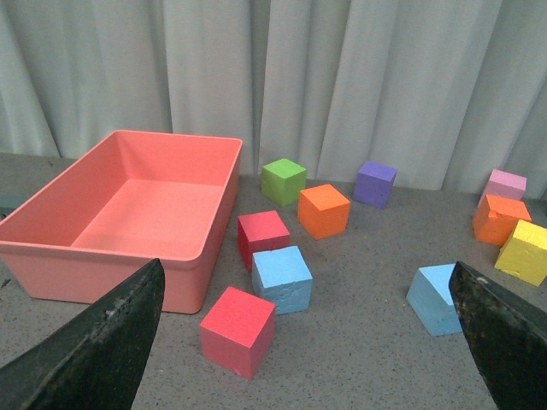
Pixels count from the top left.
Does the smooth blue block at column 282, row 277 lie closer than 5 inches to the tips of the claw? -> no
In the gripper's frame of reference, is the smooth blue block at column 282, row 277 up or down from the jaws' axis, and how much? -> down 8.0 inches
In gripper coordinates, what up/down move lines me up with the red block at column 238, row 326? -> down 8.1 inches
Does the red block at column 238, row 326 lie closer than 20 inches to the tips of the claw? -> yes
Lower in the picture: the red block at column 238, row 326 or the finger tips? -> the red block at column 238, row 326
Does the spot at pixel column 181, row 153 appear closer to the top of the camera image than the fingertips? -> yes
